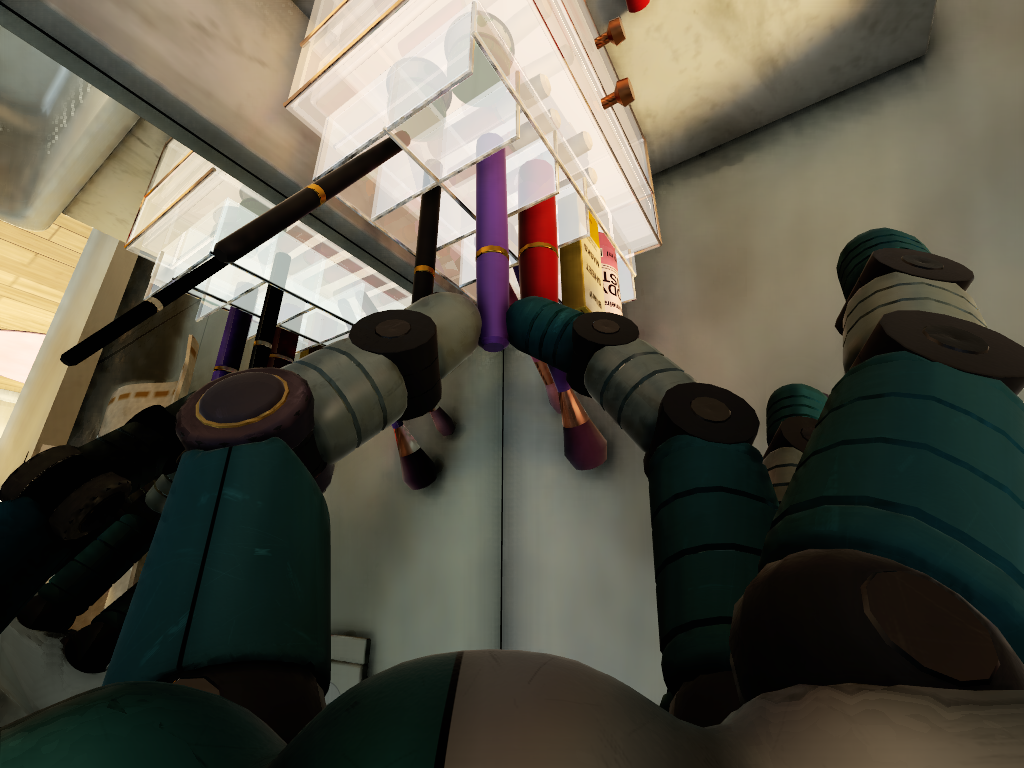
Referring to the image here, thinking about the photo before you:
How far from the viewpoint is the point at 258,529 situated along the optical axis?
0.311 ft

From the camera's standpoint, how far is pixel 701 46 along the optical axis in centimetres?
31.0

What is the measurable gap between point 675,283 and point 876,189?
13.9 cm

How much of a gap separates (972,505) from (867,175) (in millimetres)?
350

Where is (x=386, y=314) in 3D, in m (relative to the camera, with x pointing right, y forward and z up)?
(-0.048, 0.171, 0.026)

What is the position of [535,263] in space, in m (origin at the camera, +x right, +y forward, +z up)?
(0.012, 0.235, 0.063)

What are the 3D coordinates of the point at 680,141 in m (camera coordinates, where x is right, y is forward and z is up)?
(0.142, 0.379, 0.205)

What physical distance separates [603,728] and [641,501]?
307mm

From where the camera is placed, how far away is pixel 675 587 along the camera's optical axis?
98mm

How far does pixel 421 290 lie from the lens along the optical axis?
0.228 m

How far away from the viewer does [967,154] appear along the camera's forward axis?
0.283 metres

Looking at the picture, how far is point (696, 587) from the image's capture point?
9.4 cm

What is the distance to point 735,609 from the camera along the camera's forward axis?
0.066 metres

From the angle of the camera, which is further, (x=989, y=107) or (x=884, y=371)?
(x=989, y=107)

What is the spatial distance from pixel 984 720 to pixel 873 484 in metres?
0.033

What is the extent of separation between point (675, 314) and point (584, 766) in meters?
0.358

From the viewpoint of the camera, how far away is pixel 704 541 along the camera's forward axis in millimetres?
100

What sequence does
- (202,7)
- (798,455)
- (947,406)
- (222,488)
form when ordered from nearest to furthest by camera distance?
(947,406), (222,488), (798,455), (202,7)

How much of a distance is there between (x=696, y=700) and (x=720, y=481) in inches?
1.91

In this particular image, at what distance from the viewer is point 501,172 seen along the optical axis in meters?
0.225

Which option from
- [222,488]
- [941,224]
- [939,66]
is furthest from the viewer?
[939,66]

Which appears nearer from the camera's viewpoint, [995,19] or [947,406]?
[947,406]

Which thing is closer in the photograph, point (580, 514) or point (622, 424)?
point (622, 424)
